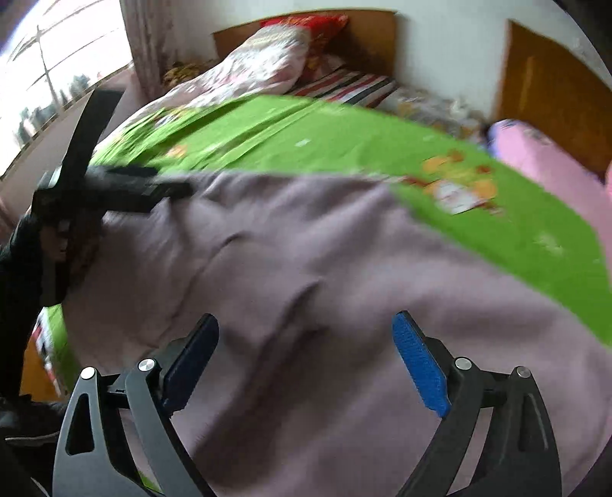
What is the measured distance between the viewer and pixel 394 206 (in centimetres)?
18.2

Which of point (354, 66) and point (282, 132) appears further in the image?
point (354, 66)

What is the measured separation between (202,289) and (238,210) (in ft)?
0.31

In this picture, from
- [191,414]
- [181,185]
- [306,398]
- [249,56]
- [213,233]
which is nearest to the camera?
[191,414]

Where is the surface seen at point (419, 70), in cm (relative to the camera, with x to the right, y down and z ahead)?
(62.4, -104.0, 92.6)

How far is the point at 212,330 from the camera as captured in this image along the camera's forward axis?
4.00 inches

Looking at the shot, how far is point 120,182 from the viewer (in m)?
0.14

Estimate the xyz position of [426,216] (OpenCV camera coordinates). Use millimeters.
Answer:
(110, -36, 200)

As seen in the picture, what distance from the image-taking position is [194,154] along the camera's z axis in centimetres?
29.6

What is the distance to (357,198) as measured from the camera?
0.19m

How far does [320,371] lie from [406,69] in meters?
1.51

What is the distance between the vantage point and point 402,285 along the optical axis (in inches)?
5.89

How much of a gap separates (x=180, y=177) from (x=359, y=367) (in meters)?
0.26

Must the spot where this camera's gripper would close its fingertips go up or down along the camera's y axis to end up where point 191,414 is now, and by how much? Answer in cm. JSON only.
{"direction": "down", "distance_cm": 4.8}

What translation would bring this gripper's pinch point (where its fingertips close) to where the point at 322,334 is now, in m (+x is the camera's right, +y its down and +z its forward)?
(0.007, 0.011, 0.007)

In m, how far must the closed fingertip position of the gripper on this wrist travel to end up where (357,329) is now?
0.03

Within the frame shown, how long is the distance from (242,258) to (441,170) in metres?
0.25

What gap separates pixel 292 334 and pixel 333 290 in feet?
0.16

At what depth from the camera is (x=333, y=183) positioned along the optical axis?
0.641ft

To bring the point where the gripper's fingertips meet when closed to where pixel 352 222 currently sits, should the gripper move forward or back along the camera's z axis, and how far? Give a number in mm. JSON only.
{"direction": "forward", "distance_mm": 50}

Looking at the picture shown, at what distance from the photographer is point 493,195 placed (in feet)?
0.71

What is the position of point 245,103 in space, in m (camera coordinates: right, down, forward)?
(-0.135, -0.323, 0.416)

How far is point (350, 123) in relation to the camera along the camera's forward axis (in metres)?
0.32

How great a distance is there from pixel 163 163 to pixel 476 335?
1.394 ft

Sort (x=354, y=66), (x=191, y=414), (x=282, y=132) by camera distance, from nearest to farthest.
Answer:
(x=191, y=414)
(x=282, y=132)
(x=354, y=66)

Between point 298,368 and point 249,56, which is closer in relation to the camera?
point 298,368

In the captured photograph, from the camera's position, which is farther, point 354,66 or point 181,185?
point 354,66
